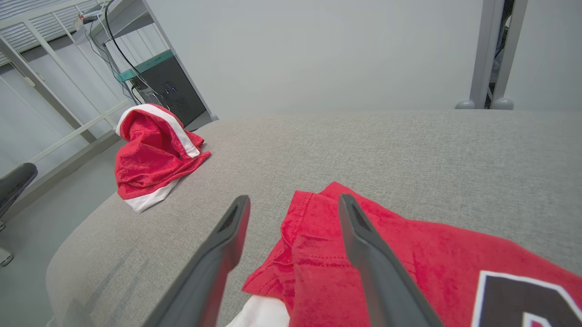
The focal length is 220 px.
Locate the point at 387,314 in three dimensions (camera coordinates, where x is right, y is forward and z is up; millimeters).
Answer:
(26, 61, -36)

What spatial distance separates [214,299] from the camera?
0.066 metres

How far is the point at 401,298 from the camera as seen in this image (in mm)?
62

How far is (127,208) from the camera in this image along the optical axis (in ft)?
1.256

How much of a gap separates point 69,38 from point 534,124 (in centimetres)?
300.2

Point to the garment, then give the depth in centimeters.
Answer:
[409, 255], 13.9 centimeters

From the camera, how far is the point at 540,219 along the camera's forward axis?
15.4cm

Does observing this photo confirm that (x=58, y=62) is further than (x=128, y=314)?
Yes

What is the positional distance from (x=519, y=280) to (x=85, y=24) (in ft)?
6.247

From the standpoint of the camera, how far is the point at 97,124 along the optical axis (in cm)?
217.8

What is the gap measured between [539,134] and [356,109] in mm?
487

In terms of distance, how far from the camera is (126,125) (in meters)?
0.362

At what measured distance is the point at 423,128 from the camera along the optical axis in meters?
0.281

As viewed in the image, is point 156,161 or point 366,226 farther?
point 156,161

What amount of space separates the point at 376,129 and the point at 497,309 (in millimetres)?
248

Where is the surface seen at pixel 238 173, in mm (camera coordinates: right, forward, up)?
(-77, 330, 11)

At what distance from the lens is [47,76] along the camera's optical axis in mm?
1820

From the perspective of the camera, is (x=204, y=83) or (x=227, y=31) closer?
(x=227, y=31)
